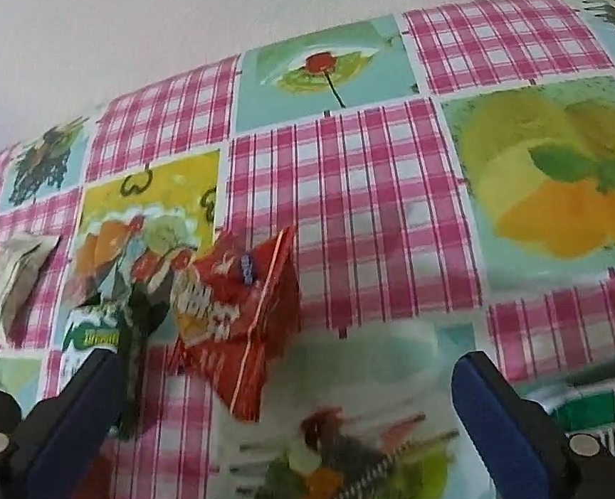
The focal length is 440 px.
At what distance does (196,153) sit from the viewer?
0.267 m

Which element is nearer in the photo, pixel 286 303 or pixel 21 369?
pixel 286 303

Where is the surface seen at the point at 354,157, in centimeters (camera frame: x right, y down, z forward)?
(2.5, -4.9, 23.0)

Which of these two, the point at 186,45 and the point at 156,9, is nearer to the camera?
the point at 156,9

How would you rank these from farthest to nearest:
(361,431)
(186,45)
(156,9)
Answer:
(186,45) > (156,9) > (361,431)

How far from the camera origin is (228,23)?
288 millimetres

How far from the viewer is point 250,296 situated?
0.530 ft

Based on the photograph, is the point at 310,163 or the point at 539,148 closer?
the point at 539,148

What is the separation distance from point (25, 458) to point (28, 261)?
0.247 metres

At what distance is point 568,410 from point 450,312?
70 mm

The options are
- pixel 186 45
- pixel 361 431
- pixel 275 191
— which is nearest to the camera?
pixel 361 431

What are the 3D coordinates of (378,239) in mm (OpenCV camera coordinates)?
(33, -4, 203)

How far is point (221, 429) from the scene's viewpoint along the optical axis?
0.184 metres

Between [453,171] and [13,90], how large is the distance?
0.389m

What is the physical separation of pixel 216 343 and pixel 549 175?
0.169 m

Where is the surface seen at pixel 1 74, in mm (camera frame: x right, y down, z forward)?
(-287, -162, 314)

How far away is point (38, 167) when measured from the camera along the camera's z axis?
0.325 m

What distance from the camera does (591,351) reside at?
0.487 ft

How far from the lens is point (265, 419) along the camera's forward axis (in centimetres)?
18.1

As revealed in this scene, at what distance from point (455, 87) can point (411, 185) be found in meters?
0.073

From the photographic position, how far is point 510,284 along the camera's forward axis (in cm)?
17.3

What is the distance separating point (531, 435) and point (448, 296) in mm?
109

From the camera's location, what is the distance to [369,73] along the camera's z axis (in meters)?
0.253
